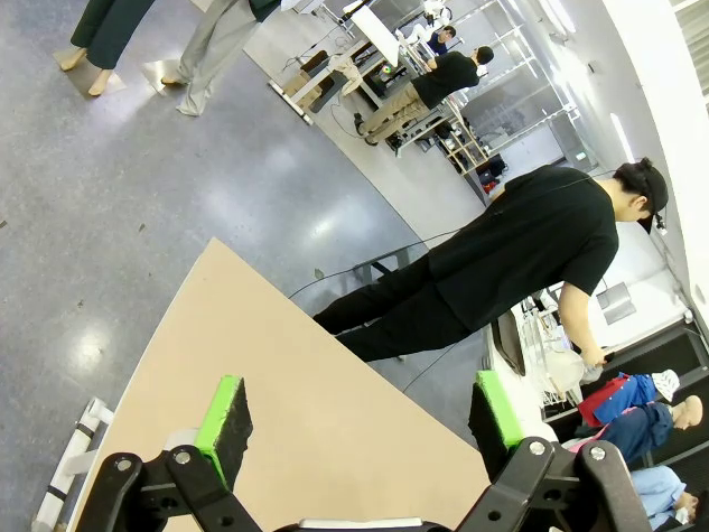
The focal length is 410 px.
The depth of the person near (523, 243) is 3.4 ft.
The photo places the surface at (441, 170) at a depth of 18.6 ft.
Between the surface at (302, 22) and the surface at (151, 423), the one lying at greater depth is the surface at (302, 22).
Of the surface at (454, 447) and the surface at (450, 418), the more distant from the viewpoint is the surface at (450, 418).
The distance separating the surface at (494, 362) and the person near (523, 243) is roughly 2.0 ft.
Taking depth into account, the surface at (151, 423) and the surface at (454, 447) are 2.5 ft apart.
